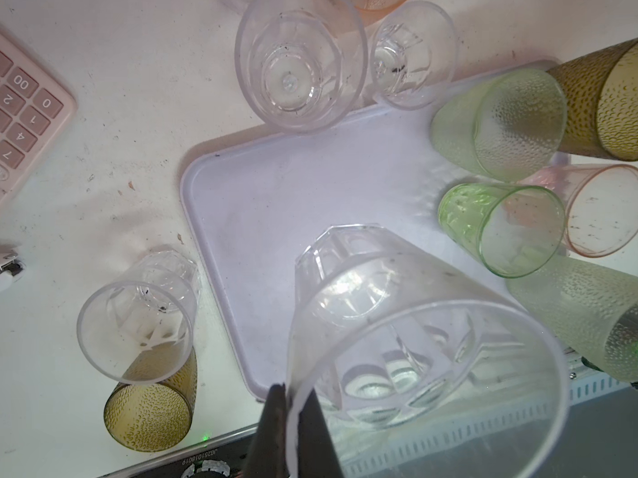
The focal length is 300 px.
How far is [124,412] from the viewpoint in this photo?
24.7 cm

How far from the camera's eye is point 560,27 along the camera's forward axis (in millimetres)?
303

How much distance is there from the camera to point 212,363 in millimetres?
334

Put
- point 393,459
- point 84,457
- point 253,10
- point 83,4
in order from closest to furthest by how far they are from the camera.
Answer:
1. point 393,459
2. point 253,10
3. point 83,4
4. point 84,457

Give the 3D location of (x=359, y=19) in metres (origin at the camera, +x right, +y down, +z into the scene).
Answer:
(0.024, -0.126, 0.186)

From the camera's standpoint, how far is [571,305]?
29.5cm

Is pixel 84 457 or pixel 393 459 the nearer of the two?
pixel 393 459

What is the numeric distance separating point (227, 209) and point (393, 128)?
17.5 centimetres

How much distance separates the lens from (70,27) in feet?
0.733

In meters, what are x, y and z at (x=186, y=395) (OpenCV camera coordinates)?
(-0.116, 0.127, 0.255)

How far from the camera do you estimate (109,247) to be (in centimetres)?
27.7

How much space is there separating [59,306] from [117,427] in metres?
0.130

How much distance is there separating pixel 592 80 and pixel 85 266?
1.444 feet

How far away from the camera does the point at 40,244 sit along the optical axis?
0.866 feet

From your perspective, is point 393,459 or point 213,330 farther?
point 213,330

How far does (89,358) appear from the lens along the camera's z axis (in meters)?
0.214

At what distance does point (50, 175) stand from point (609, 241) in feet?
1.613

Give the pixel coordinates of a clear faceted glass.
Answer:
(416, 365)
